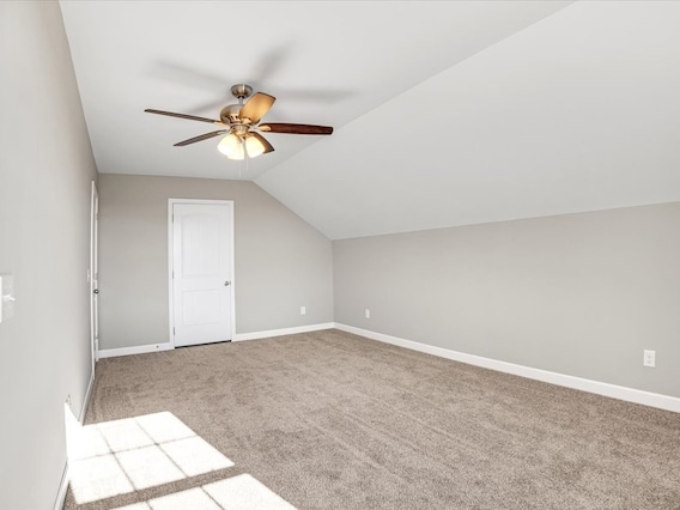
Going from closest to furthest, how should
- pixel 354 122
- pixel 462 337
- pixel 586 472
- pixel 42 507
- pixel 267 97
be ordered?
pixel 42 507 → pixel 586 472 → pixel 267 97 → pixel 354 122 → pixel 462 337

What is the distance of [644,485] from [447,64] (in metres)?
2.63

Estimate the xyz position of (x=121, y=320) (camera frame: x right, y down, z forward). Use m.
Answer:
(-2.85, 0.85, 5.54)

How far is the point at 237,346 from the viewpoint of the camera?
19.2 ft

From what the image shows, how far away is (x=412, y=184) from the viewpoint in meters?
4.39

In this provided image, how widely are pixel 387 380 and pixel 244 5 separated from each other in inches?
128

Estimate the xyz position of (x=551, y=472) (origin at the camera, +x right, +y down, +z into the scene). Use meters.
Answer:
(1.14, 1.17, 2.26)

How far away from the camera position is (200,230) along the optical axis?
609 cm

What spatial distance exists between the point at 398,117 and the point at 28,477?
320 cm

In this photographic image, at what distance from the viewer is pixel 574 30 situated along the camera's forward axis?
7.19 ft

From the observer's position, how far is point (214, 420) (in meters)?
3.15

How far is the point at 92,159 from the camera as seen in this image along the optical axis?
4.58 metres

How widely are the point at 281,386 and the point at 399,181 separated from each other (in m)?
2.37

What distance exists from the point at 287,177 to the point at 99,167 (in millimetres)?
2309

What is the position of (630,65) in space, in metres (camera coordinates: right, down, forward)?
(1.56, -1.02, 2.25)

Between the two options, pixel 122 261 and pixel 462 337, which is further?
pixel 122 261

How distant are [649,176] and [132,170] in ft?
18.1

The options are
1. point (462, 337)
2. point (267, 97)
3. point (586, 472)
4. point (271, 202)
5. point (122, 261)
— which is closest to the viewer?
point (586, 472)

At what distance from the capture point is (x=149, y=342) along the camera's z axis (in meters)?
5.70

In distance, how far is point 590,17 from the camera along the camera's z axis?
6.86 feet

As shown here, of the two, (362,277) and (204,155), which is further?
(362,277)

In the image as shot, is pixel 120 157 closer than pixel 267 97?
No

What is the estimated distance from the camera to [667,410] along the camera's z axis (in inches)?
120
